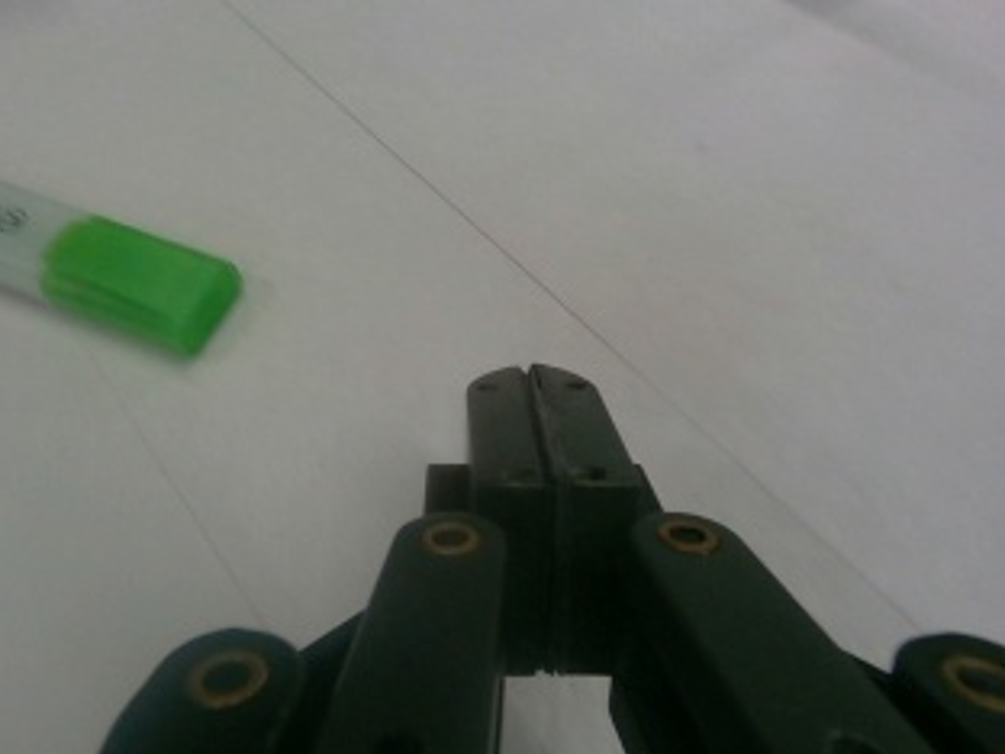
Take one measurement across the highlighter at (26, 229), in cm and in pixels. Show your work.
Real size: about 2.2 cm
Edge pixels: (6, 285), (38, 198)
Size in pixels = sqrt((38 - 6)^2 + (285 - 198)^2) = 93 px
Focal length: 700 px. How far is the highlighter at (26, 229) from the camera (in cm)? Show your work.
Depth = focal length * real size / size in pixels = 700 * 2.2 / 93 = 16.6 cm
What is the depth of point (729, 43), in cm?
19.8
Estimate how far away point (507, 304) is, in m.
0.16
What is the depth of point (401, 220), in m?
0.17
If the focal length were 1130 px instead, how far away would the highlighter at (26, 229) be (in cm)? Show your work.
Depth = focal length * real size / size in pixels = 1130 * 2.2 / 93 = 26.7 cm
